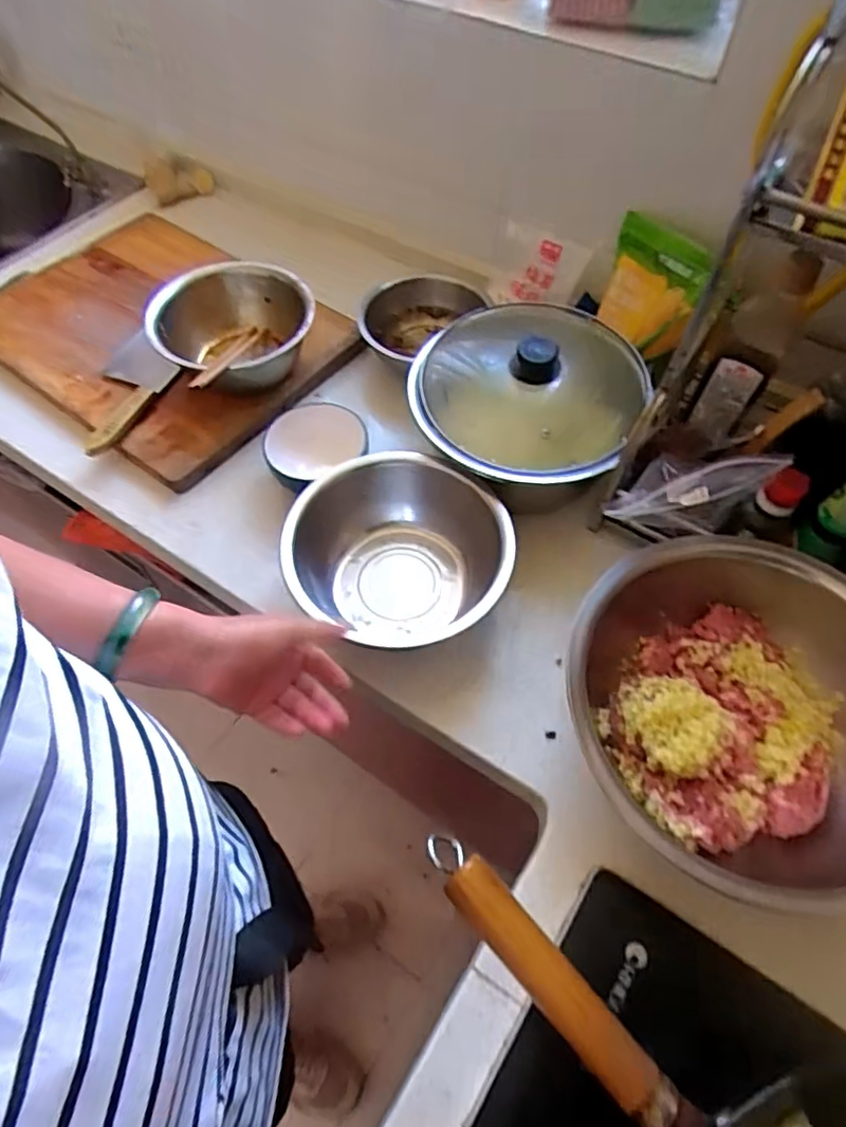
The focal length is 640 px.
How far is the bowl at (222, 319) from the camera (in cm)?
78.4
